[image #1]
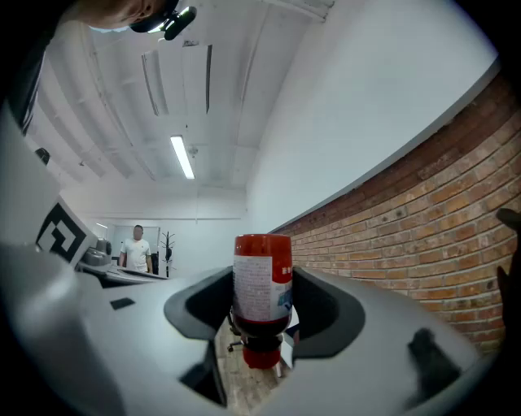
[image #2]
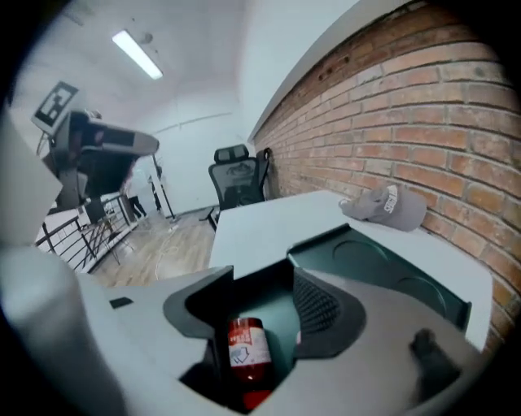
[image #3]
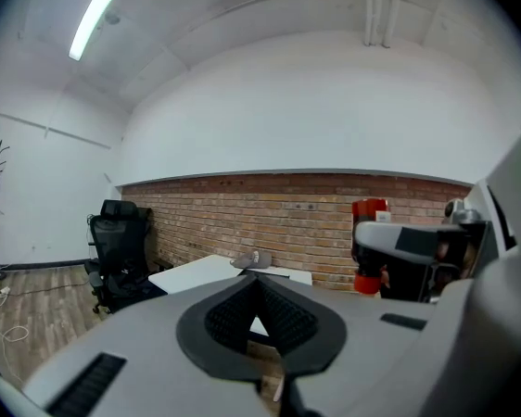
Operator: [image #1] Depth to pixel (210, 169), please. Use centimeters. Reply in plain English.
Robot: I'd say 298 cm.
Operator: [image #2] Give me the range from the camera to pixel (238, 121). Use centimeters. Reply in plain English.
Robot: It's 246 cm away.
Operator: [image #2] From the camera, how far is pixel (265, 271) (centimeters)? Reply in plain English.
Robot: It's about 18 cm away.
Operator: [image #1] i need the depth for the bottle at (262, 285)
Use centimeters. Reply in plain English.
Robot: It's roughly 8 cm from the lens.
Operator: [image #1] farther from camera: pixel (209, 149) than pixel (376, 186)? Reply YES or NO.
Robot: YES
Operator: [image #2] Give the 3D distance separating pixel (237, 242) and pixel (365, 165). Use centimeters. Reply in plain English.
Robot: Straight line: 56 cm.
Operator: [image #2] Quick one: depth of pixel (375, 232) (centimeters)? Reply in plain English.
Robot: That's 28 cm.
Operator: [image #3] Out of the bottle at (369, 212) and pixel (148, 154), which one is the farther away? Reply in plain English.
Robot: Farther: pixel (148, 154)
